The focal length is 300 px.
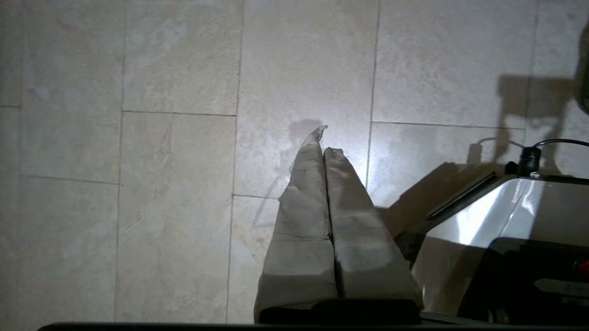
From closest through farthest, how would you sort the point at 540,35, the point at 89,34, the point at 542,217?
the point at 542,217, the point at 540,35, the point at 89,34

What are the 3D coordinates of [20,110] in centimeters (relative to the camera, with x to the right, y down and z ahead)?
(-85.1, -18.3, 93.2)

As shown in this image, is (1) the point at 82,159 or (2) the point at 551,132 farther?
(1) the point at 82,159

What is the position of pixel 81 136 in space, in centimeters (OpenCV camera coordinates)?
(-63.9, -9.8, 89.7)

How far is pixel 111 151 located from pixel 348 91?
27.64 inches

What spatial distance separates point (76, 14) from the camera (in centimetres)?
86.8

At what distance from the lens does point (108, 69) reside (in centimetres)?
86.4

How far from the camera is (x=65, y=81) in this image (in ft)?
2.936

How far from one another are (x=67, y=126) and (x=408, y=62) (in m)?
0.986

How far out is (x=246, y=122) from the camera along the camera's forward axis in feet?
2.621

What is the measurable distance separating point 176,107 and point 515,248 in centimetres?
81.9

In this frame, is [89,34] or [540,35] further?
[89,34]

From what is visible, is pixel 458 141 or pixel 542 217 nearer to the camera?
pixel 542 217

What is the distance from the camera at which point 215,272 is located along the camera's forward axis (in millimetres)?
840

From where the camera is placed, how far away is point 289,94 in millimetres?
774

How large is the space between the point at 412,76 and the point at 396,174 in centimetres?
23.9

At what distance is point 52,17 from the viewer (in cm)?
88.6

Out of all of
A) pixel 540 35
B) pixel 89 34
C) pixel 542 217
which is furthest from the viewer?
pixel 89 34

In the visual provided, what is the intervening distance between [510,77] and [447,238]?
449 mm

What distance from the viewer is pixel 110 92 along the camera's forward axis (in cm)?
86.9

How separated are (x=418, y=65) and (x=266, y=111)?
0.387 m

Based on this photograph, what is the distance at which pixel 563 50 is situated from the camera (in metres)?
0.656

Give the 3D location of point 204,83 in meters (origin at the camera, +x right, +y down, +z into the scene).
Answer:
(-0.240, -0.232, 0.813)
